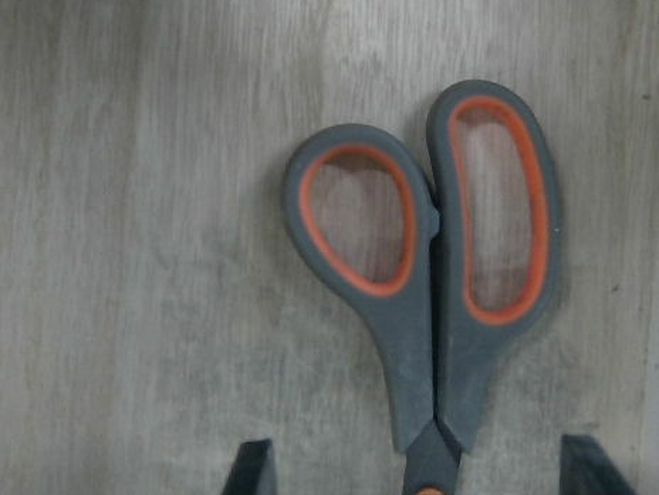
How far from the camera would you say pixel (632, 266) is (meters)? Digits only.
0.191
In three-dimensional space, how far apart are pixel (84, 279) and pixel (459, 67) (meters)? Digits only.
0.122
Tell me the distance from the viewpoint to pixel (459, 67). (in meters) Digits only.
0.186
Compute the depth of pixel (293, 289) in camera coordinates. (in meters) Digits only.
0.190
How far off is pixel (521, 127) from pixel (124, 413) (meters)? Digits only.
0.139
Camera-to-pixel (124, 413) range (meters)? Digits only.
0.192
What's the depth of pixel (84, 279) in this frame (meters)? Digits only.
0.189
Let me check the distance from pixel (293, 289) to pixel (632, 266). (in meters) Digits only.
0.100
